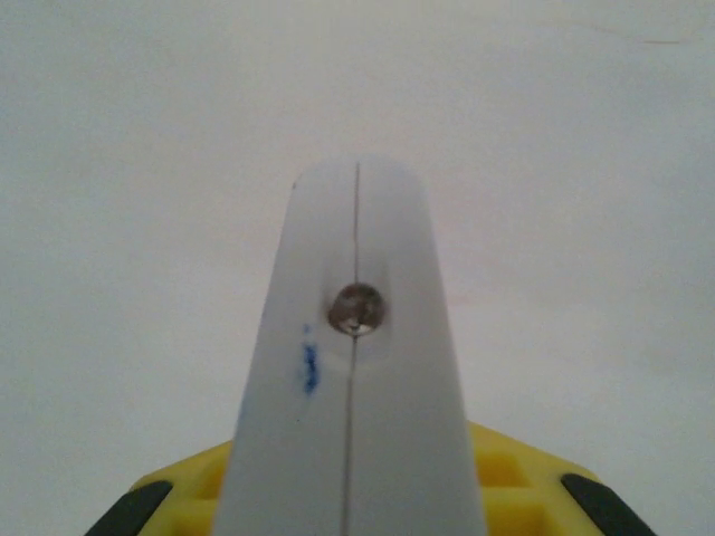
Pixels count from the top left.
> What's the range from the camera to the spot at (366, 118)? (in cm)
29.7 centimeters.
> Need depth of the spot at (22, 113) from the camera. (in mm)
284 millimeters.
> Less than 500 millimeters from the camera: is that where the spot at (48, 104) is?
Yes.
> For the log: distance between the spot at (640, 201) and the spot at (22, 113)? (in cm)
41.6 centimeters.
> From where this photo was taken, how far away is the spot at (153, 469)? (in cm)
24.4 centimeters.
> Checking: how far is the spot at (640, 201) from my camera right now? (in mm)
297 millimeters.
